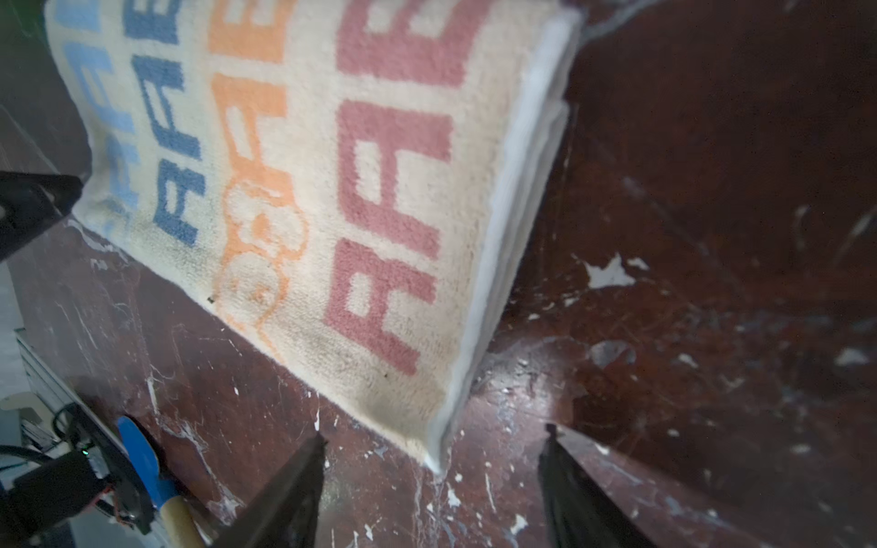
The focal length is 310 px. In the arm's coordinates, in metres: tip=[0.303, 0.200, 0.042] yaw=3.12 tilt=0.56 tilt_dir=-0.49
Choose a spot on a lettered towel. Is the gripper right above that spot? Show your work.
Lettered towel: pixel (324, 145)
Where the gripper would land: (431, 441)
Offset right in the image ≈ -0.038 m
Offset up in the image ≈ 0.086 m
Image right, in the arm's axes = (cos(yaw), sin(yaw)) = (cos(3.12), sin(3.12)) = (-1.000, 0.022)
Image up, in the arm's axes = (-sin(yaw), cos(yaw)) = (-0.022, -1.000)
Move = offset right × image right + offset up × image up = -0.038 × (-1.000, 0.022) + 0.086 × (-0.022, -1.000) = (0.036, -0.087) m
Target = tip + move = (0.303, 0.200) + (0.036, -0.087) = (0.339, 0.113) m
Length of the move = √(0.036² + (-0.087)²) = 0.094 m
Lined up (within 0.02 m)? 0.094 ≥ 0.02, so no
